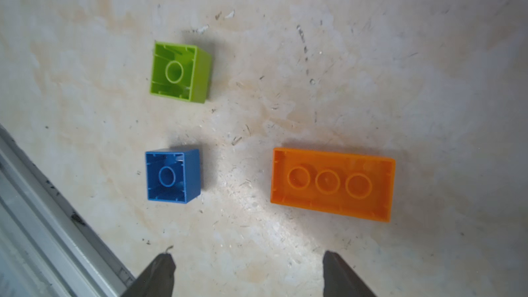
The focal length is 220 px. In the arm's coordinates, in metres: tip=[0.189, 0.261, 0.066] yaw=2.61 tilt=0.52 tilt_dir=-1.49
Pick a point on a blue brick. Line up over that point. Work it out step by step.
Blue brick: pixel (172, 166)
Going straight down, the gripper lands at: (276, 209)
Offset right in the picture ~ -0.067 m
Offset up in the picture ~ 0.025 m
Picture right, in the arm's axes = (cos(yaw), sin(yaw)) = (cos(2.61), sin(2.61)) = (-0.862, 0.507)
Picture up, in the arm's axes = (-sin(yaw), cos(yaw)) = (-0.507, -0.862)
Move = offset right * picture right + offset up * picture up = -0.067 * (-0.862, 0.507) + 0.025 * (-0.507, -0.862) = (0.045, -0.056) m
Target = tip + move = (0.189, 0.261) + (0.045, -0.056) = (0.234, 0.205) m
Distance to move = sqrt(0.045**2 + (-0.056)**2) = 0.072 m
Lined up before moving (within 0.02 m)? 0.072 >= 0.02, so no
